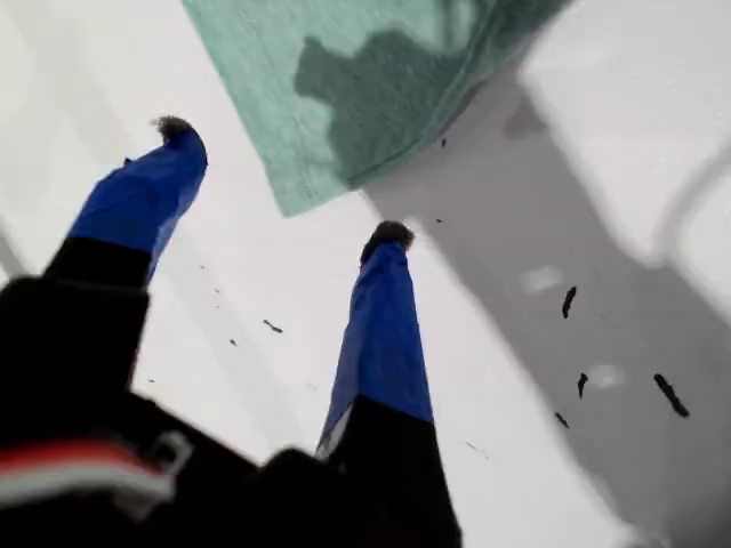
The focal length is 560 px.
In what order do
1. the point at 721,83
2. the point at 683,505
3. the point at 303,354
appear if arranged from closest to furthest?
the point at 721,83 → the point at 683,505 → the point at 303,354

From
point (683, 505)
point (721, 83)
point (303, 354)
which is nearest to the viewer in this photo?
point (721, 83)

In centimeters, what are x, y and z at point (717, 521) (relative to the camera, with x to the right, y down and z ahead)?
(11.6, 8.0, 18.3)

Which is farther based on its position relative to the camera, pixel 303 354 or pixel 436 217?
pixel 303 354

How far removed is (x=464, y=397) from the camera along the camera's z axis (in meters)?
0.217

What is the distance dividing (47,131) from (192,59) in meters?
0.119

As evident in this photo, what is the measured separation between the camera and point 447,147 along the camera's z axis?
17.6 centimetres

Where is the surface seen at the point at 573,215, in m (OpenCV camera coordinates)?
(0.062, -0.017, 0.164)

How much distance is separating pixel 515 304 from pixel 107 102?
19.7cm

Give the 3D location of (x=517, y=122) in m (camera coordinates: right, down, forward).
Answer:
(0.045, -0.044, 0.161)

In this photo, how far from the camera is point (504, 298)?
189mm

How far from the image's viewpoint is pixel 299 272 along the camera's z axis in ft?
0.770

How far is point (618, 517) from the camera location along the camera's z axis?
0.204 meters

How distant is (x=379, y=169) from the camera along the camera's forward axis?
192 mm

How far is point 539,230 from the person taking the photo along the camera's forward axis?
0.172 metres

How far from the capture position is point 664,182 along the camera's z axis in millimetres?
149

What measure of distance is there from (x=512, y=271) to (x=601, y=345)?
0.117 ft

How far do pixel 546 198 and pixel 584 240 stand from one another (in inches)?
0.66

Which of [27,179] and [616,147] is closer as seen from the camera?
[616,147]

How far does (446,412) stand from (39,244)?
26.5 centimetres

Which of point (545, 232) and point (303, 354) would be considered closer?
point (545, 232)

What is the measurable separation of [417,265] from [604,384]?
7.3 cm

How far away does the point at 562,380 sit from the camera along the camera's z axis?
0.191 meters
